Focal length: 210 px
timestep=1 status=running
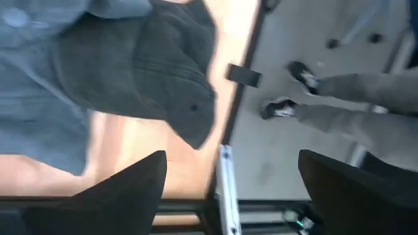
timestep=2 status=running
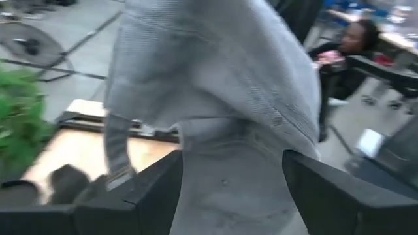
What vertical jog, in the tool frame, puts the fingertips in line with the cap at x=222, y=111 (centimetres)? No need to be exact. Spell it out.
Two centimetres up
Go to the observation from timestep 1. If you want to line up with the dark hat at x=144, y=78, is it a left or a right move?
Left
